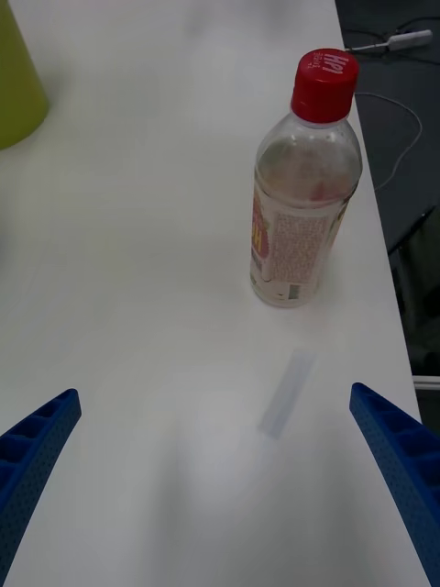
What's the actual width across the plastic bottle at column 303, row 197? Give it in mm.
around 63 mm
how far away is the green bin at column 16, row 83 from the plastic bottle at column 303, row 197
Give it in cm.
around 42.1 cm
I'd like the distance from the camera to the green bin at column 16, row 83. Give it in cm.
around 43.7 cm
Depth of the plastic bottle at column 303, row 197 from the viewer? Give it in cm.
around 21.8 cm
